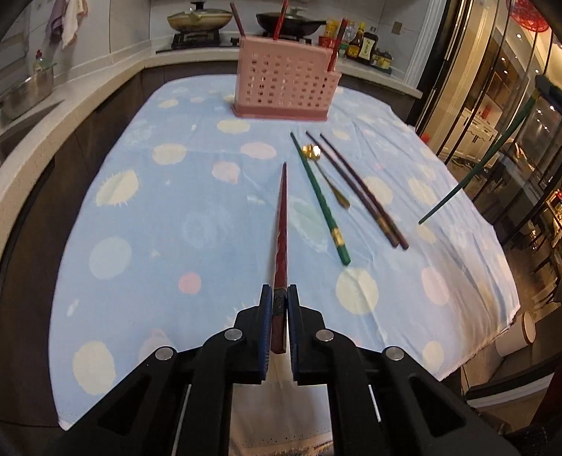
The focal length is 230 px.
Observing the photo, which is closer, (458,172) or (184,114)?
(184,114)

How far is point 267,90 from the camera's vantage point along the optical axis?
33.0 centimetres

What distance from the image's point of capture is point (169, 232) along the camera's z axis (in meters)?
0.195

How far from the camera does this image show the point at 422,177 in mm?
354

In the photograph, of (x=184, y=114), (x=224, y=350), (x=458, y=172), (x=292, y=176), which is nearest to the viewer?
(x=224, y=350)

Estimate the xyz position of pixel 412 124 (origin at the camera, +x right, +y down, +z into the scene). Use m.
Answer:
(0.765, -0.604, 1.057)

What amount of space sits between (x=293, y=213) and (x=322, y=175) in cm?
8.7

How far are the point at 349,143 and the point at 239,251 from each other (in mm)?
285

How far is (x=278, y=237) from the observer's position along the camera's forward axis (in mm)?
193

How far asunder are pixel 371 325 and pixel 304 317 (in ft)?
0.394

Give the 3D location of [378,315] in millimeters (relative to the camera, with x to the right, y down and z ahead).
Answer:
(87, 78, 177)

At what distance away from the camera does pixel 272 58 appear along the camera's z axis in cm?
28.4

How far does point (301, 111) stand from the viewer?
15.00 inches

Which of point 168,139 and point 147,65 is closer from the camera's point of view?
point 168,139

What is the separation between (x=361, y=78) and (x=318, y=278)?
3.277 ft

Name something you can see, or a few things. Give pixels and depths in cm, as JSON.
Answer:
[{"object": "pink holder", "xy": [284, 85], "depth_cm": 32.9}, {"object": "tablecloth", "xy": [149, 221], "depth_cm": 19.8}]

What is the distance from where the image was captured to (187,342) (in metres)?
0.139

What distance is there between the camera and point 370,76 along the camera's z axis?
31.57 inches
